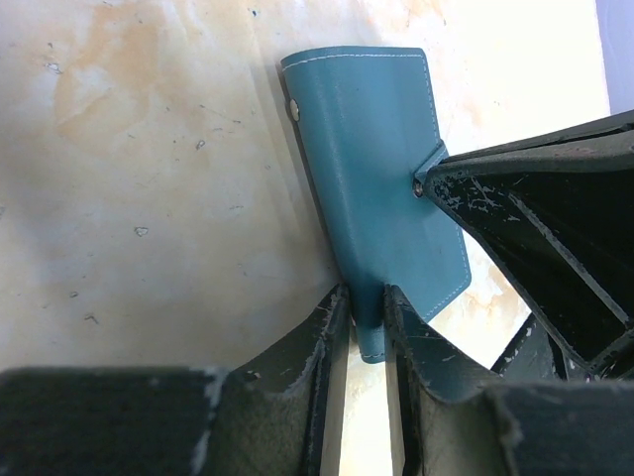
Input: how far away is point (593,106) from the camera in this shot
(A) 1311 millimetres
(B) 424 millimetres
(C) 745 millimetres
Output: B
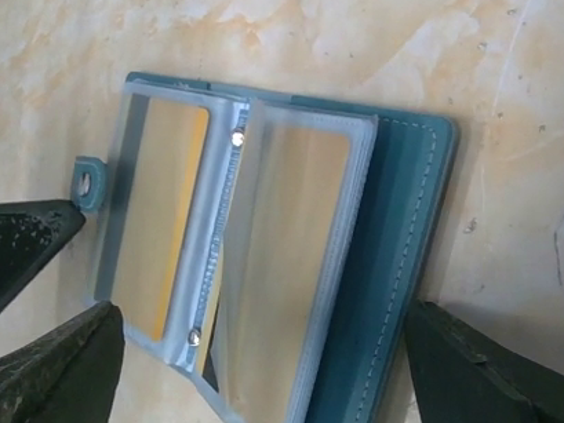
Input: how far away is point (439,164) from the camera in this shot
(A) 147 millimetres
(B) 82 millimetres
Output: A
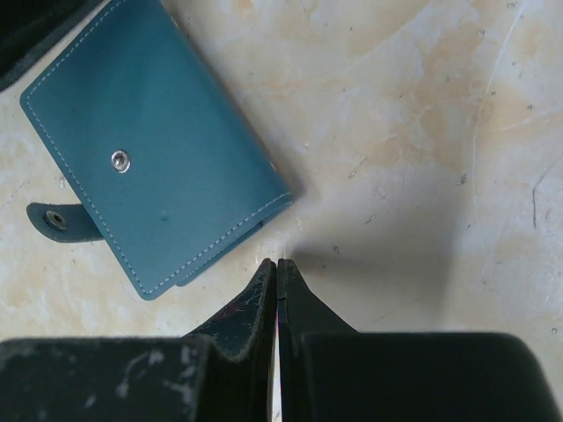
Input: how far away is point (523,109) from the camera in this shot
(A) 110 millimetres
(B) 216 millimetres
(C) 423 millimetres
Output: A
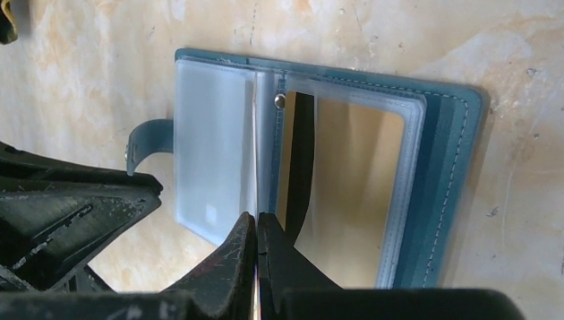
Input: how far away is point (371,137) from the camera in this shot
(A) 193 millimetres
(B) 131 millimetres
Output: B
